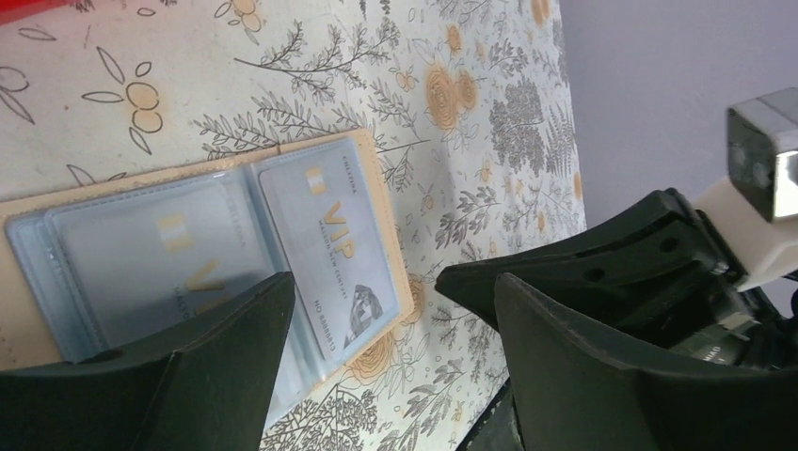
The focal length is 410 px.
The card holder near [139, 256], left of the hand or right of it? Answer in JSON.
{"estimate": "left"}
distance camera the card holder near [139, 256]
Give it in centimetres. Answer in JSON.
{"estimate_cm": 12.1}
